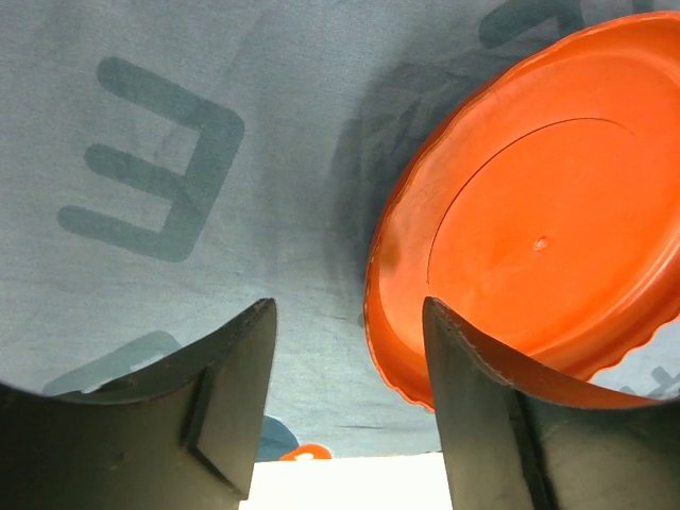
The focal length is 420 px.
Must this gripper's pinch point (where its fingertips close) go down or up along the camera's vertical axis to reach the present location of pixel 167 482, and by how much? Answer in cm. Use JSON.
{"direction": "down", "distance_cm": 1.8}

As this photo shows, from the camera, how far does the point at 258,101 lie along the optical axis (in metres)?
0.127

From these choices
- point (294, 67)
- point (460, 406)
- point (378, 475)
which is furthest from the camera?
point (378, 475)

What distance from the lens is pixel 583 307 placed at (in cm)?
20.9

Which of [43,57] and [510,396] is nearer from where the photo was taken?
[510,396]

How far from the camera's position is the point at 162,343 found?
0.538 feet

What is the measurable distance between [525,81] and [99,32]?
12.6 centimetres

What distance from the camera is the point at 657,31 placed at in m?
0.125

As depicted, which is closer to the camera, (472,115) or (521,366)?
(521,366)

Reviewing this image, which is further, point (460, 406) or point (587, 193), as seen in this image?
point (587, 193)

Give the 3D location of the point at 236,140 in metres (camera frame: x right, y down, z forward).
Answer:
(-0.035, -0.037, 0.132)

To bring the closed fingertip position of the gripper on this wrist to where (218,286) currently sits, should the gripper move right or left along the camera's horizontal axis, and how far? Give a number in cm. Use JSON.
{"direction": "left", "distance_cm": 4.9}

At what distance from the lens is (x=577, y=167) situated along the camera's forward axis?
0.162 meters

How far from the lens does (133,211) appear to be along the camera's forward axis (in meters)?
0.136

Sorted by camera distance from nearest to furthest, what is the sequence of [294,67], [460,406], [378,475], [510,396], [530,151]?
[510,396] < [460,406] < [294,67] < [530,151] < [378,475]

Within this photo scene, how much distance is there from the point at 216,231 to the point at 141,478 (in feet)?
0.316

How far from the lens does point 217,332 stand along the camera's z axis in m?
0.110

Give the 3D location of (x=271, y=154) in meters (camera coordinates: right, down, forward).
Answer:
(-0.024, -0.033, 0.137)

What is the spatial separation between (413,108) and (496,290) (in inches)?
3.67

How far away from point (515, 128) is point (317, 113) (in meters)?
0.070

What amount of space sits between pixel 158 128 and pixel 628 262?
21.1 centimetres

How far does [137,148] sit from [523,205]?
142 millimetres

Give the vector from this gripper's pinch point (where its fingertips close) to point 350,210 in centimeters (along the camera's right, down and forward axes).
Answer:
(0.1, -3.6, 0.5)

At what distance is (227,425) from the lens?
0.306 feet

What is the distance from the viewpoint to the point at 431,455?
0.249m

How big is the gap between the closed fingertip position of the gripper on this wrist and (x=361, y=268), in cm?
2.4

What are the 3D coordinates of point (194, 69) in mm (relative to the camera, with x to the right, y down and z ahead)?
(-44, -54, 119)
